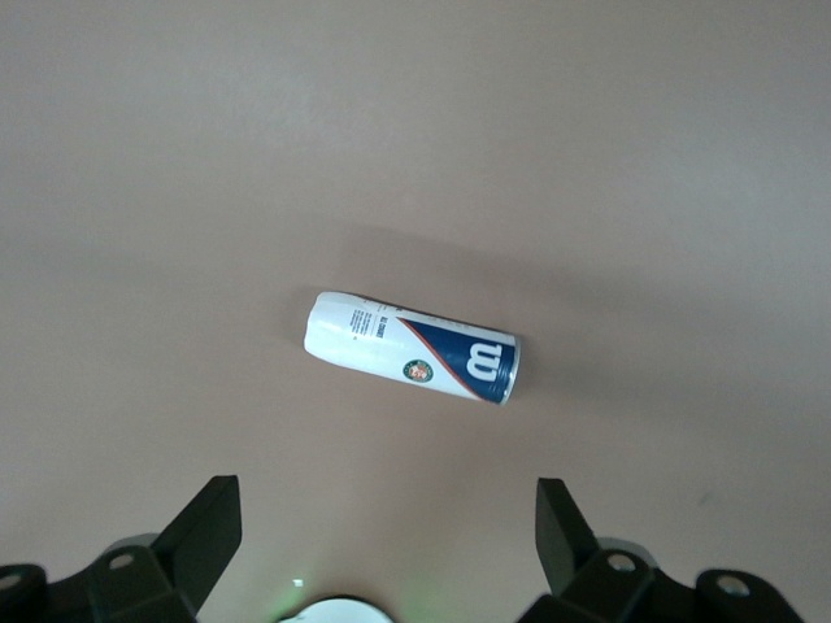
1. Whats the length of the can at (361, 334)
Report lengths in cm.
21.1 centimetres
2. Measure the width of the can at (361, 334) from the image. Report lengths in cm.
7.2 centimetres
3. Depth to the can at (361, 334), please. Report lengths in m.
0.490 metres
